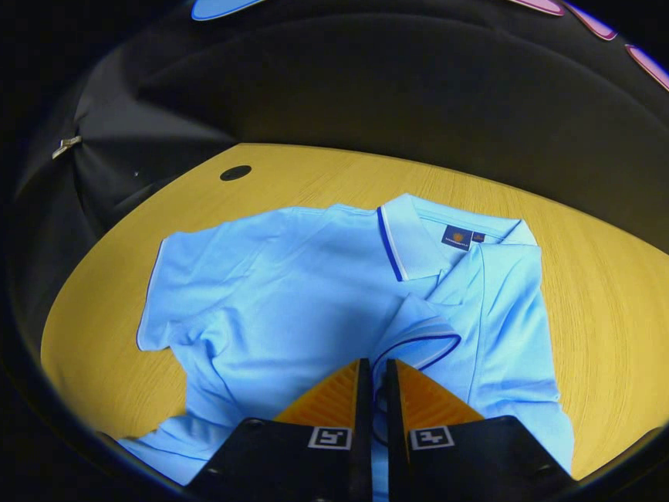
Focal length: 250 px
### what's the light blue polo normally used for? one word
Wearing

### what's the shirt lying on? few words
a light wooden tabletop

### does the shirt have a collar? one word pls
Yes

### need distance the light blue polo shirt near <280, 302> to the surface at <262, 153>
34.7 centimetres or so.

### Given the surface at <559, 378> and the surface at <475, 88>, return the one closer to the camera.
Going with the surface at <559, 378>.

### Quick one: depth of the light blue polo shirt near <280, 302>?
Approximately 18.6 centimetres.

